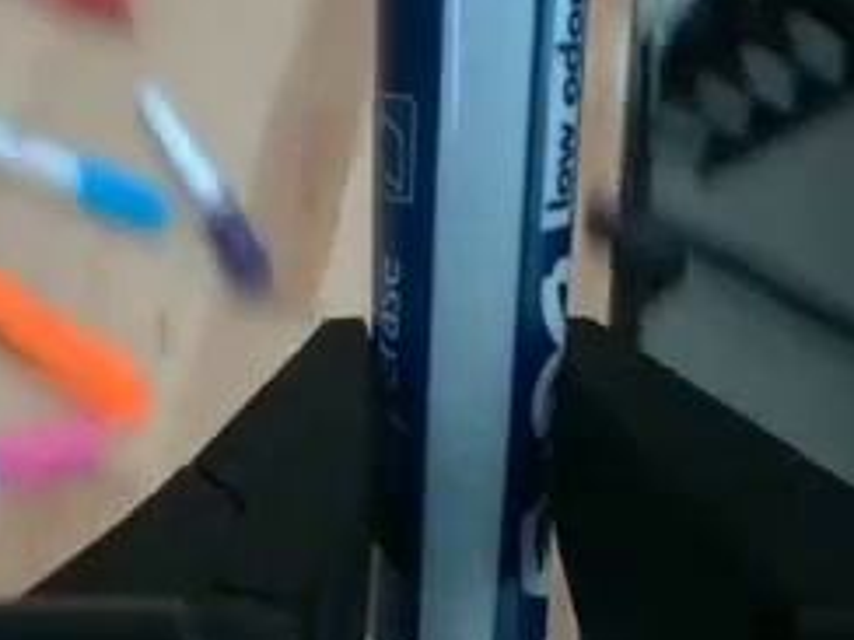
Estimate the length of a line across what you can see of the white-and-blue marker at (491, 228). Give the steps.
Actual size ≈ 1.6 cm
Edges: (375, 227), (571, 230)
Size in pixels = sqrt((571 - 375)^2 + (230 - 227)^2) = 196 px
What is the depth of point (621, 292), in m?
0.537
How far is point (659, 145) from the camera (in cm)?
63.6
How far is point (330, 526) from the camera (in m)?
0.067
